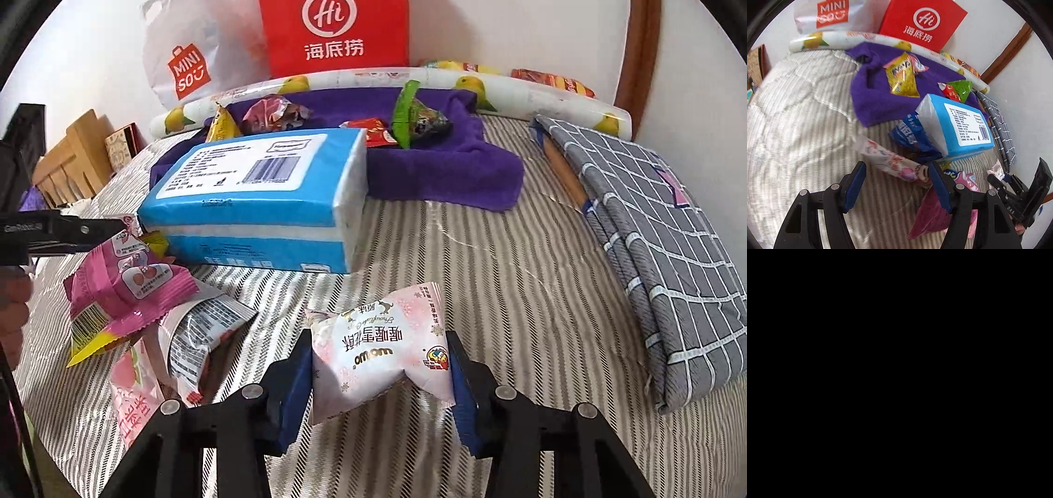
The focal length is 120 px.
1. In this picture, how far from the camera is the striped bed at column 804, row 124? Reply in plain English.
It's roughly 118 mm from the lens.
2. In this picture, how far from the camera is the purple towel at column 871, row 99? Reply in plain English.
It's roughly 136 mm from the lens.
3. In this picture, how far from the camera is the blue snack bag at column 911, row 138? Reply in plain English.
It's roughly 129 mm from the lens.
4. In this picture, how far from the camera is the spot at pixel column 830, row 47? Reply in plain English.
It's roughly 205 mm from the lens.
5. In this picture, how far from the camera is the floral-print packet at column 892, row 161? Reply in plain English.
It's roughly 114 mm from the lens.
